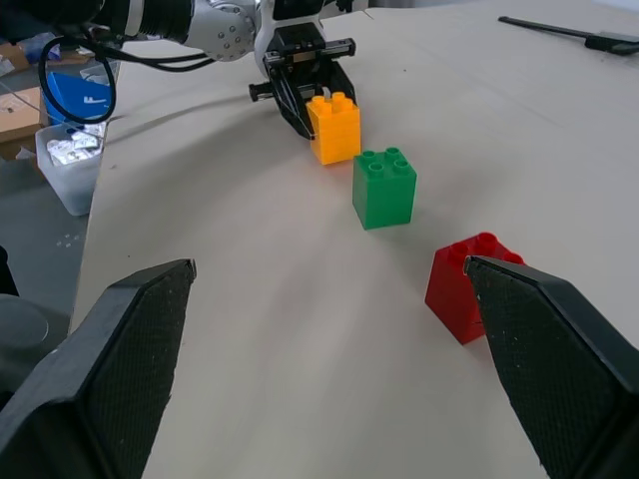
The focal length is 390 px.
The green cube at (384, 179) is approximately 4 centimetres in width.
